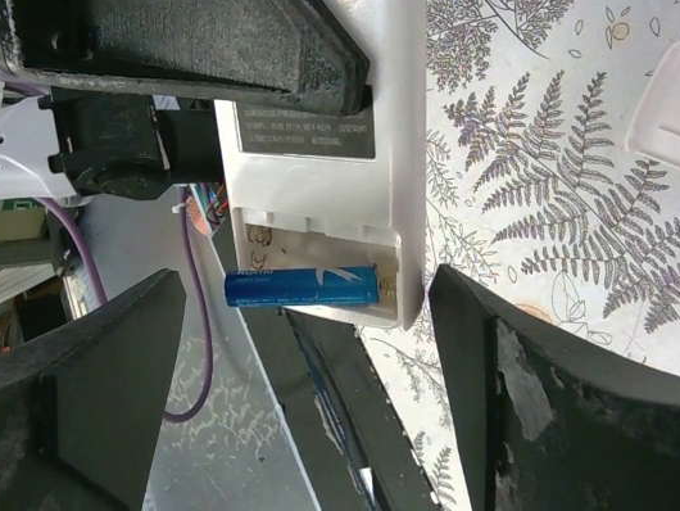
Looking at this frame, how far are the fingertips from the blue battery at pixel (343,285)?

It measures 0.4 inches.

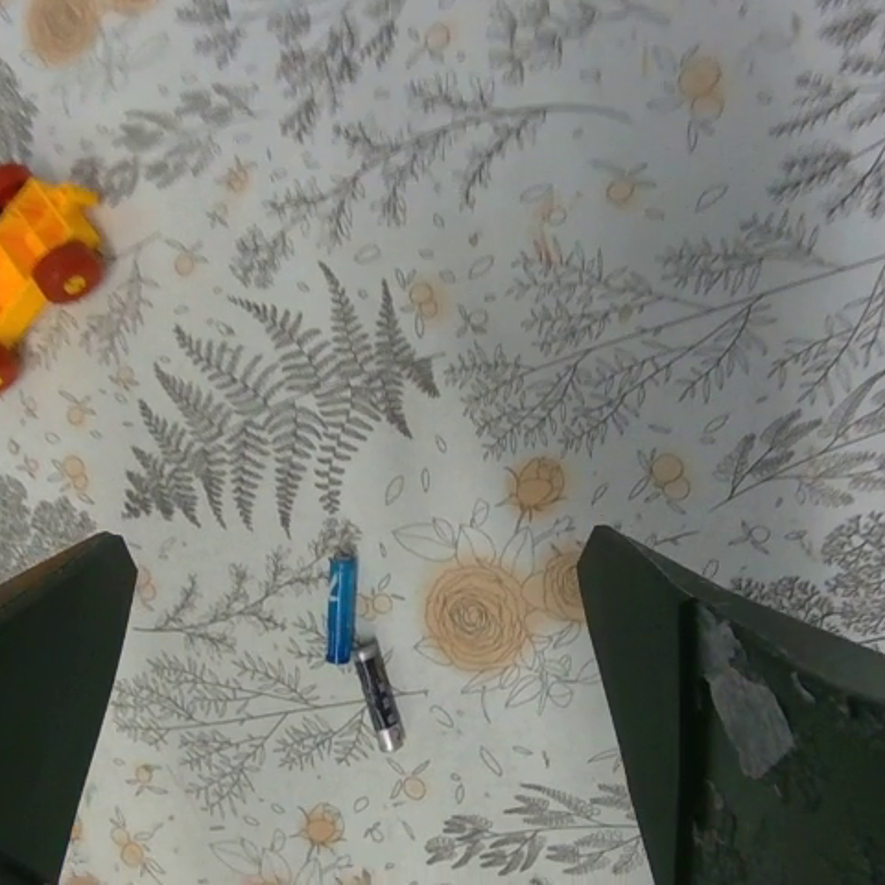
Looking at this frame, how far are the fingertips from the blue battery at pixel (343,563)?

It measures 6.6 inches.

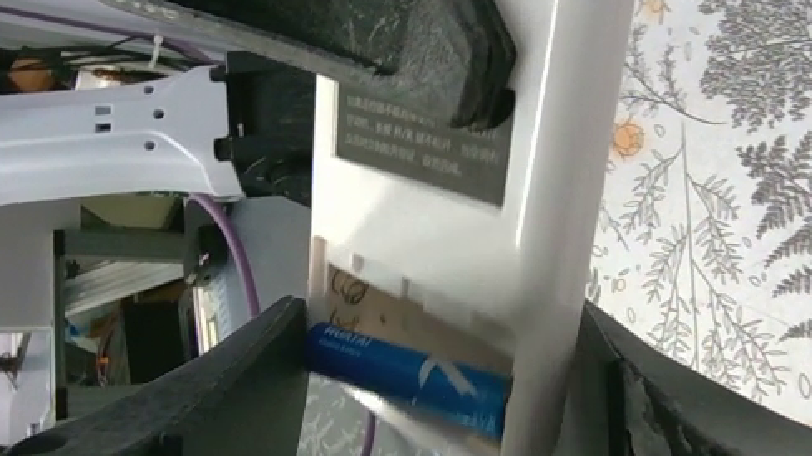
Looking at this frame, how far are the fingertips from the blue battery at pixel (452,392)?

It measures 1.4 inches.

